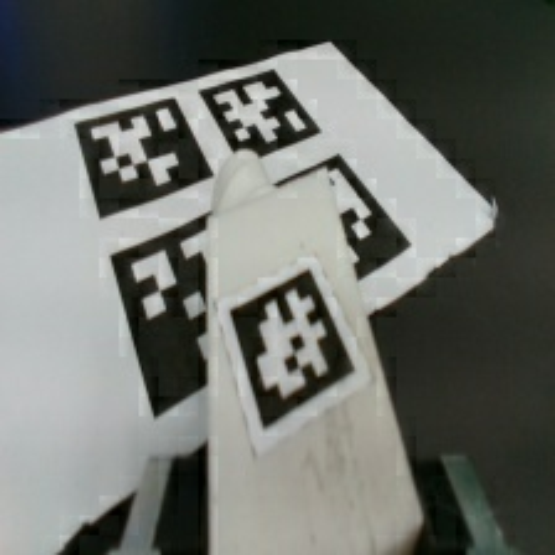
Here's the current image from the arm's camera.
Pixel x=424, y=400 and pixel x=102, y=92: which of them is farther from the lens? pixel x=102, y=92
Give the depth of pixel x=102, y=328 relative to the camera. approximately 0.124 m
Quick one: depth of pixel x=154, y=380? approximately 0.116 m
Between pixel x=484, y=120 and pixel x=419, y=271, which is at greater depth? pixel x=484, y=120
